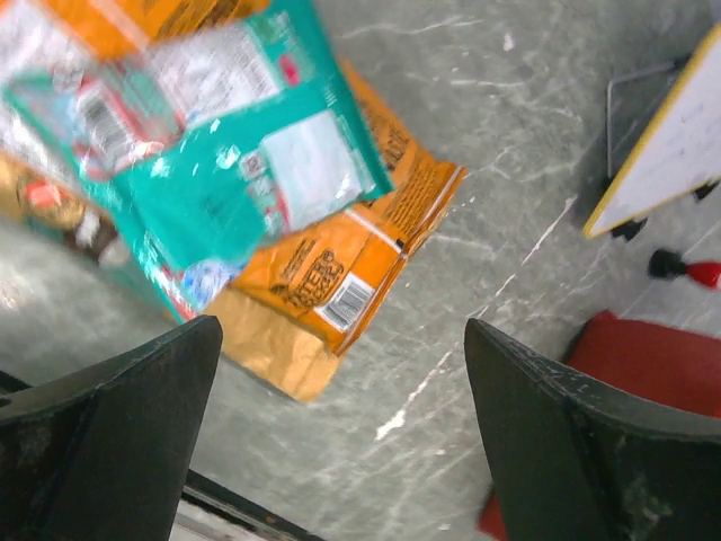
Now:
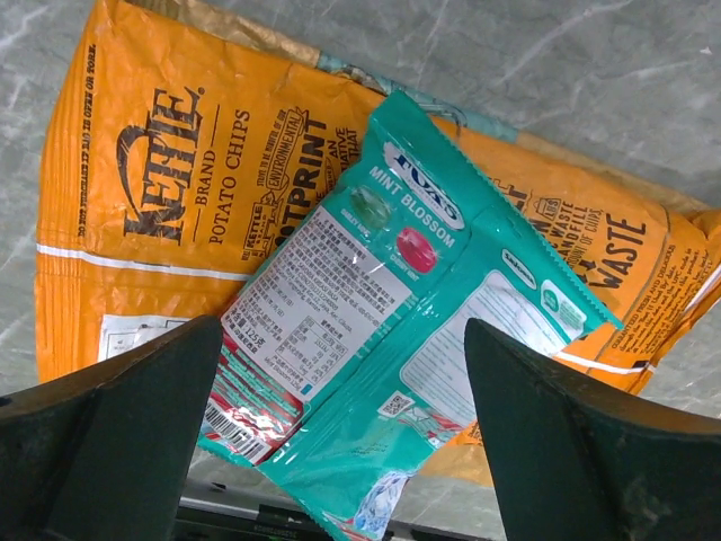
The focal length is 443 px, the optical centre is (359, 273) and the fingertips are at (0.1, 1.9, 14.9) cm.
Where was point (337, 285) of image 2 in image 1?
[234, 62]
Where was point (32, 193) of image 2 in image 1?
out of view
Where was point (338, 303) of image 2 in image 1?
[232, 73]
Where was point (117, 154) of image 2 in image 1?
out of view
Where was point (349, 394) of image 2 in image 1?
[223, 136]
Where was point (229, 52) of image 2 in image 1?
out of view
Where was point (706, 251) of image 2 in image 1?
[436, 171]
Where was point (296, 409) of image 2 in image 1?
[178, 128]
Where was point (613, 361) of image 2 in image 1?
[385, 230]
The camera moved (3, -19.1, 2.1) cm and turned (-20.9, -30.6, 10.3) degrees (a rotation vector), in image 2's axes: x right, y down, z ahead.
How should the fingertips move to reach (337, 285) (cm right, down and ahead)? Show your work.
In image 1: (234, 62)
Lens distortion: small
With the camera's turn undone = (234, 62) rotated by (20.9, 30.6, -10.3) degrees = (414, -167)
Shift in y = -167 - 285 = -452 px
Pixels from centre = -167 - 273 = -440 px
Depth = (focal length · move down - pixels from centre · move ahead) / shift = (443 · (-19.1) - (-440) · 2.1) / (-452) = (-8461.3 - (-924)) / (-452) = -7537.3 / (-452) = 16.7 cm
Right of the camera = (x - centre x) · depth / focal length = (337 - 359) · 16.7 / 443 = -0.8 cm
Down from the camera = (y - centre y) · depth / focal length = (285 - 273) · 16.7 / 443 = 0.5 cm
From the fingertips = (right, down, depth) - fingertips = (-0.8, 0.5, 16.7) - (0.1, 1.9, 14.9) = (-0.9, -1.4, 1.8) cm
Would closing now pinch that exact spot? no
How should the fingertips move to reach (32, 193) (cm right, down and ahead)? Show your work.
In image 1: out of view, so can't triangulate
Estimated depth ≈ 19.1 cm
Right of the camera ≈ -14.3 cm
Down from the camera ≈ -3.5 cm
From the fingertips = (right, down, depth) - fingertips = (-14.3, -3.5, 19.1) - (0.1, 1.9, 14.9) = (-14.4, -5.4, 4.2) cm
Would closing now pinch that exact spot? no
